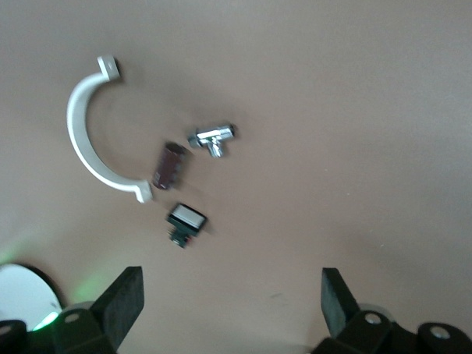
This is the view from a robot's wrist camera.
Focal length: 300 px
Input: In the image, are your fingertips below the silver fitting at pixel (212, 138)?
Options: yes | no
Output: yes
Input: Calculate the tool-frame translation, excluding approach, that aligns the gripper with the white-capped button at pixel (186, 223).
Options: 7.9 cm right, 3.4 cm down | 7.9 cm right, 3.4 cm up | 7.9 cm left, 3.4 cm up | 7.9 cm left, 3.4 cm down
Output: 7.9 cm left, 3.4 cm down
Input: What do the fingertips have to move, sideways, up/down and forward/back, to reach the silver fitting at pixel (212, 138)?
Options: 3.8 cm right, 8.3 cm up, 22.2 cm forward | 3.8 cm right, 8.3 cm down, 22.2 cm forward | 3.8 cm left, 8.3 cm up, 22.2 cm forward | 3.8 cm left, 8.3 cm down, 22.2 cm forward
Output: 3.8 cm left, 8.3 cm up, 22.2 cm forward
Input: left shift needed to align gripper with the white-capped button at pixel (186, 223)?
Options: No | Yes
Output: Yes
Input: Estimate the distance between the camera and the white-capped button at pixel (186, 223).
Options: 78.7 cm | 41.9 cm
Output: 41.9 cm
